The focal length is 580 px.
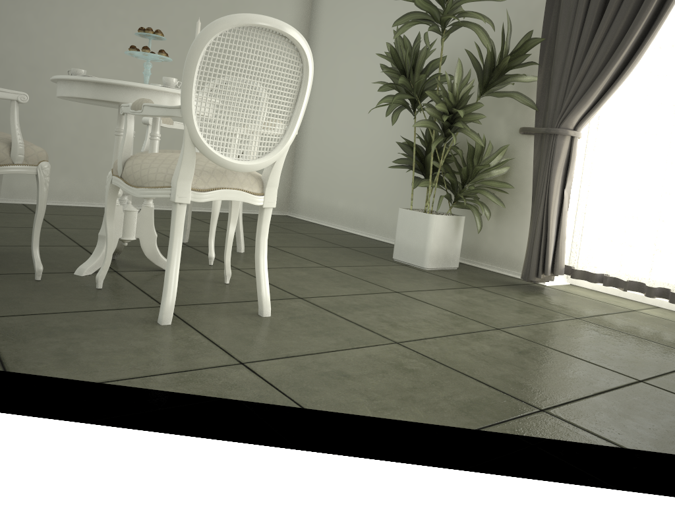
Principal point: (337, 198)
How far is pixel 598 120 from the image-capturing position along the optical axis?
370 centimetres

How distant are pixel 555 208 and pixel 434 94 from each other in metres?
0.96

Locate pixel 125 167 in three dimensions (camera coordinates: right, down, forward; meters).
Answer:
(-0.78, -0.11, 2.15)

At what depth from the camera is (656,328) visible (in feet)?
9.15

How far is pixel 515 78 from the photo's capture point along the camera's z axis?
3.63 m

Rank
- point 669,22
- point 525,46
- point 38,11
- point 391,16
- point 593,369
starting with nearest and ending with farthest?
point 593,369 < point 669,22 < point 525,46 < point 38,11 < point 391,16

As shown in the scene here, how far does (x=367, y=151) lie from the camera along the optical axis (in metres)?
5.07

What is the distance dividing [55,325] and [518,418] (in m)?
1.40

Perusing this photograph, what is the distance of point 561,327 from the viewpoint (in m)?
2.59

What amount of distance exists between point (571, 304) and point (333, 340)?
1682 millimetres

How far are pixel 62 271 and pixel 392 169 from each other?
9.40 feet

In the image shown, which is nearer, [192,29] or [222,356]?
[222,356]

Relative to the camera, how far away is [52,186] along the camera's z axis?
4.62 metres

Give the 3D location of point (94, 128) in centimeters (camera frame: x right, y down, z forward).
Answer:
(-199, -57, 476)

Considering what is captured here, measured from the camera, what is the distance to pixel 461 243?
13.7 feet

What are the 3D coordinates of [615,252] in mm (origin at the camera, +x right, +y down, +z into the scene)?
(1550, 301, 3247)

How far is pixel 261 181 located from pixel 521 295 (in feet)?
5.79

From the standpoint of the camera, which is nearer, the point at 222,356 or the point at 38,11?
the point at 222,356

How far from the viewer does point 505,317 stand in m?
2.64

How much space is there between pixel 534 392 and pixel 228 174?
123 centimetres

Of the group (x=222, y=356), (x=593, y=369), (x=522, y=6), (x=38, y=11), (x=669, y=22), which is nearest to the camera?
(x=222, y=356)

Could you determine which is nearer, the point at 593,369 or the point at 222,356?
the point at 222,356

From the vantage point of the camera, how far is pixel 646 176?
316 cm
